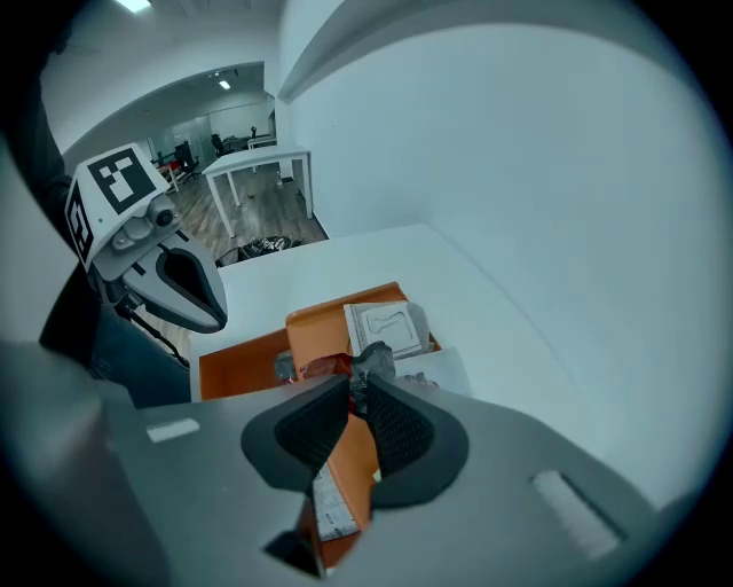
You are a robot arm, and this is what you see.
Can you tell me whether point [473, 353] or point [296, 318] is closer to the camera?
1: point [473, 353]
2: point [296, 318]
2: point [296, 318]
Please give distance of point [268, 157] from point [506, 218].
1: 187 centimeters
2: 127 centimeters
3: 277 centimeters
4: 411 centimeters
1: 187 centimeters
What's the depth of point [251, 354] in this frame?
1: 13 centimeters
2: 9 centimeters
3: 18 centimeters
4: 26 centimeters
3: 18 centimeters
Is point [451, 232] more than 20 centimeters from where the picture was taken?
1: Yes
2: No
1: Yes
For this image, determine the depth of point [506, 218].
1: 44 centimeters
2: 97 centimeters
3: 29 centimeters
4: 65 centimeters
3: 29 centimeters
